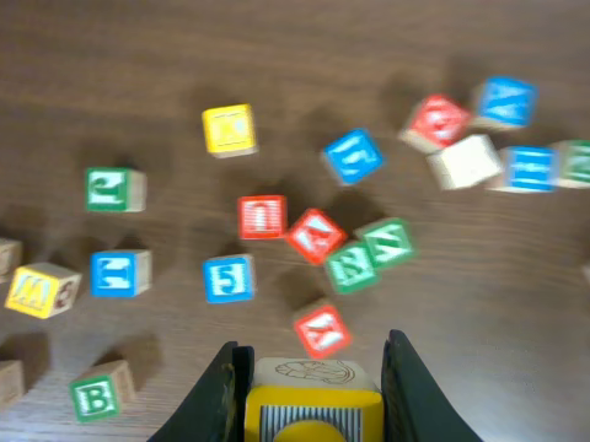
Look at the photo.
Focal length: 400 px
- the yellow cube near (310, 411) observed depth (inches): 3.1
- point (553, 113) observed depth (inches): 12.1
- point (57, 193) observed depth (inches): 12.2
